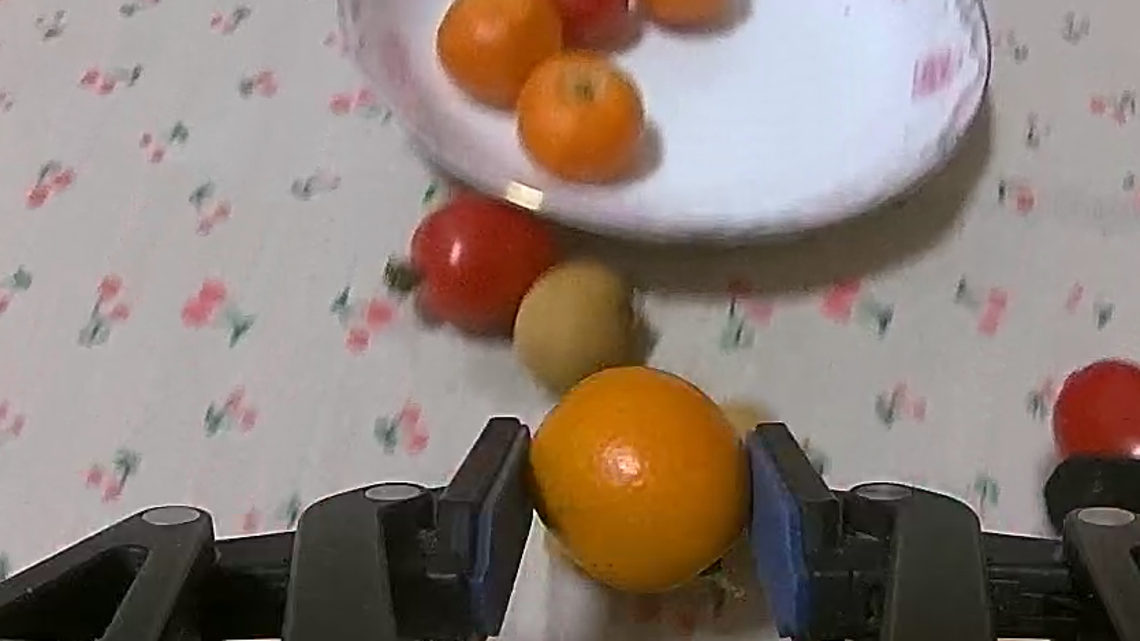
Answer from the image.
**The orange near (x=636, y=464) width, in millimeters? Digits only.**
29

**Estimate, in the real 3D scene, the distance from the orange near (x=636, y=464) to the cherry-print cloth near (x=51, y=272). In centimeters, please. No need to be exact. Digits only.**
18

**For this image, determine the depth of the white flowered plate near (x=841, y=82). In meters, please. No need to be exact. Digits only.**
0.30

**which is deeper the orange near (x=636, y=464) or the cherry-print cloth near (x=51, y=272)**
cherry-print cloth

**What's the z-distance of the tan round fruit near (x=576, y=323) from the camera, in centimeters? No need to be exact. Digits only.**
22

